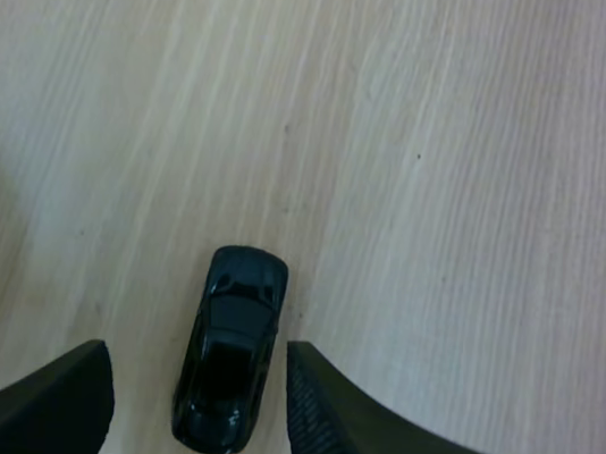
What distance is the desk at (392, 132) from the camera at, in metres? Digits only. 0.173
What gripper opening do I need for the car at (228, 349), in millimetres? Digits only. 26
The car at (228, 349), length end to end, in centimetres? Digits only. 6.8
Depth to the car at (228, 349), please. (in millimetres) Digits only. 139
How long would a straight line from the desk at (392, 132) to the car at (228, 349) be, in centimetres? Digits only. 10.5
